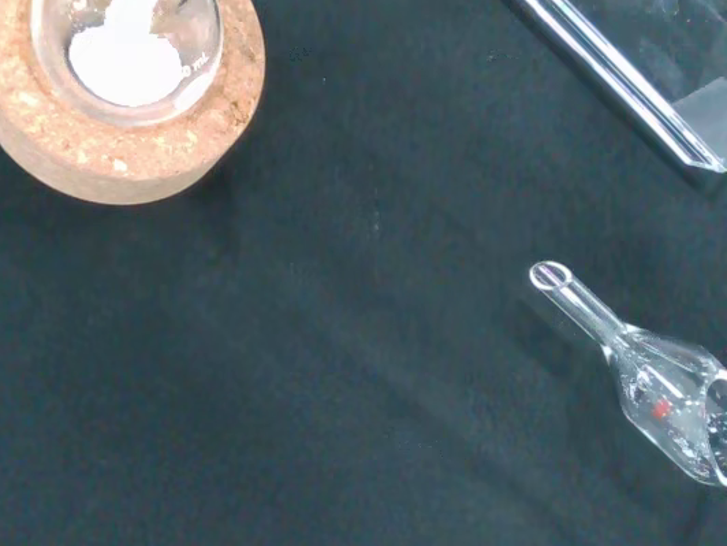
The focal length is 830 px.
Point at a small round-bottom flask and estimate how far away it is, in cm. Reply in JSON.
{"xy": [127, 26], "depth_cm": 20.7}
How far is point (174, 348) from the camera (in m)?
0.245
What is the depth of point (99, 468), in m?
0.231
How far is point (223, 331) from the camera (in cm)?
25.1
